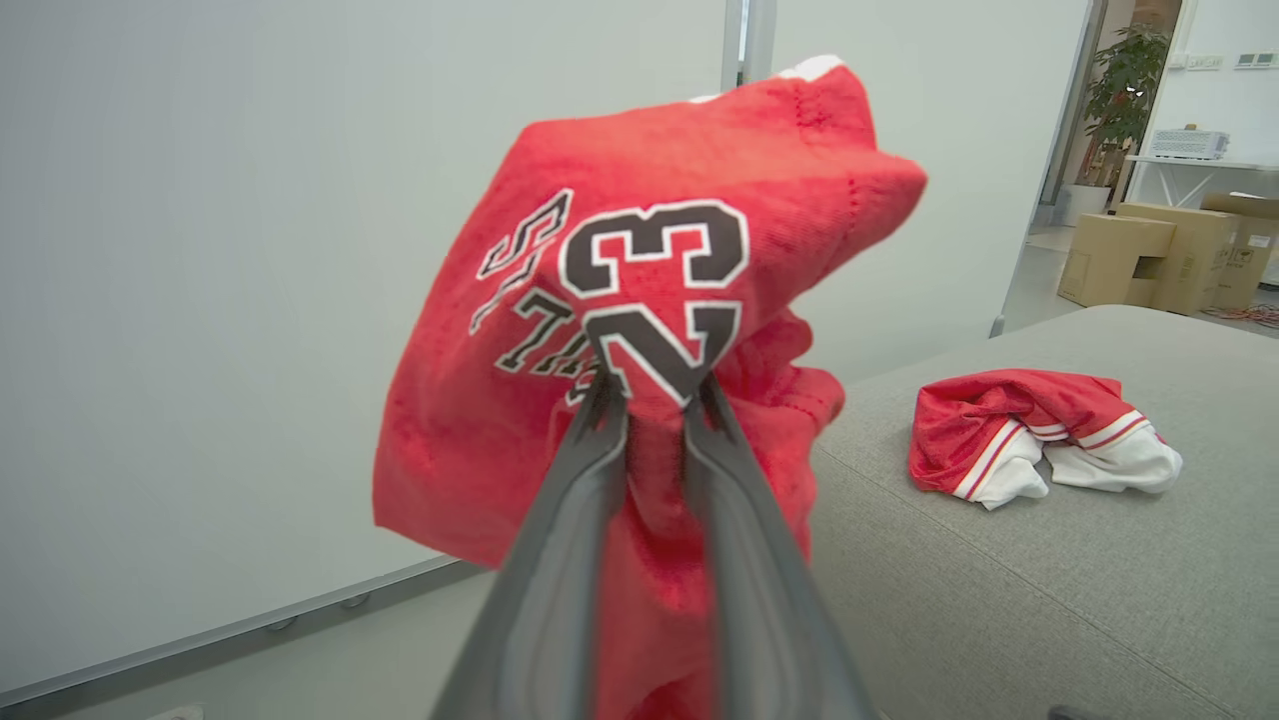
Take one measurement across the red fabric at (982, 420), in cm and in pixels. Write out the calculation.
Real size ~ 19.9 cm
Edge pixels: (911, 450), (1091, 376)
Size in the image = sqrt((1091 - 911)**2 + (450 - 376)**2) = 195 px
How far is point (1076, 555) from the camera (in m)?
0.379
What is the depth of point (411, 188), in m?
0.518
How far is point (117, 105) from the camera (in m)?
0.376
